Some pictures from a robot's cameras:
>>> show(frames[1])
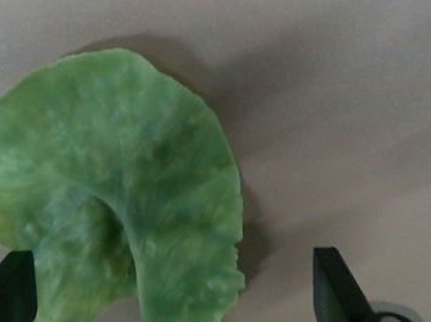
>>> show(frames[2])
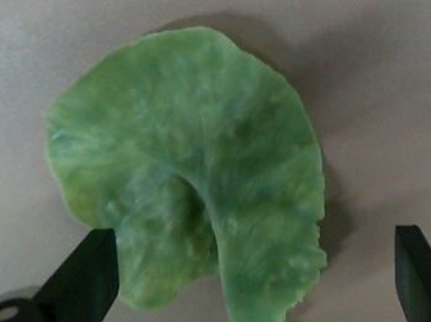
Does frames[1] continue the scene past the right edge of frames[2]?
yes
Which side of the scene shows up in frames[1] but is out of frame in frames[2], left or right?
right
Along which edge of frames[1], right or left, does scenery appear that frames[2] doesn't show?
right
